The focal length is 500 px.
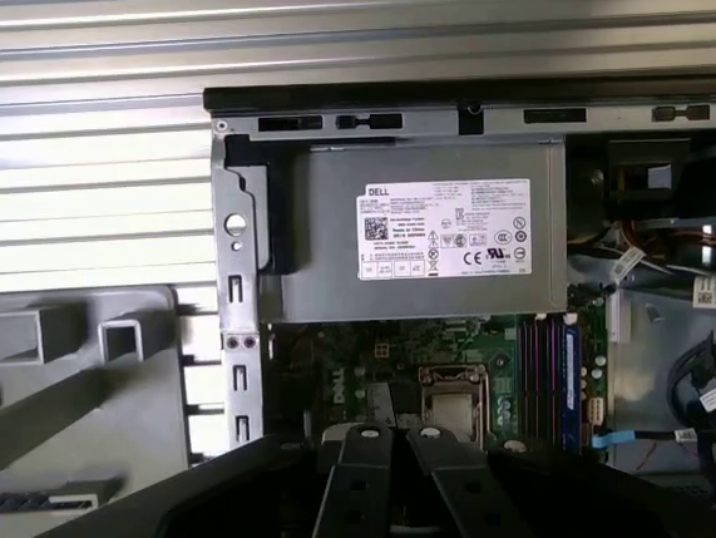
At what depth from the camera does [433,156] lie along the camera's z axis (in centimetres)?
22.0

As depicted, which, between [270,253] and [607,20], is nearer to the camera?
[270,253]

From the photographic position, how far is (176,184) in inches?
14.57

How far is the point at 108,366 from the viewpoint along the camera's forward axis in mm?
373

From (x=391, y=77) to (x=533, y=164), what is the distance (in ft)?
0.59

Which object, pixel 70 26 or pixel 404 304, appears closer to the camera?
pixel 404 304

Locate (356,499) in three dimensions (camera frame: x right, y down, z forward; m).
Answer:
(0.000, 0.042, 0.090)

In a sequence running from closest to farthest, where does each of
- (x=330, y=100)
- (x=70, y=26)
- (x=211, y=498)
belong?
(x=211, y=498), (x=330, y=100), (x=70, y=26)

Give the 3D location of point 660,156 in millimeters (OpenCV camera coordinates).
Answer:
(135, -51, 223)

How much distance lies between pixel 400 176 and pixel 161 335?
0.780ft

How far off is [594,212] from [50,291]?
418 mm

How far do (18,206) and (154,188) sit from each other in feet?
0.35

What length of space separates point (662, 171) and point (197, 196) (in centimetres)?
29.7

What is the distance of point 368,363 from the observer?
1.213 ft

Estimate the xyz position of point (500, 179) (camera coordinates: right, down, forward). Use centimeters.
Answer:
(6.4, -4.0, 22.2)

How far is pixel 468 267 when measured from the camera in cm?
22.4

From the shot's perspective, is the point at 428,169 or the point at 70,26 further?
the point at 70,26

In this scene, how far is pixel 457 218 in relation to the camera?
222mm

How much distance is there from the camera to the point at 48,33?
362mm

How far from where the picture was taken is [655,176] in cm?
22.9

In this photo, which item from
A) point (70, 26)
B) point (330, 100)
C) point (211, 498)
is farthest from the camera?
point (70, 26)

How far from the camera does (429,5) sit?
1.187 ft

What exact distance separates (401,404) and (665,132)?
172 mm
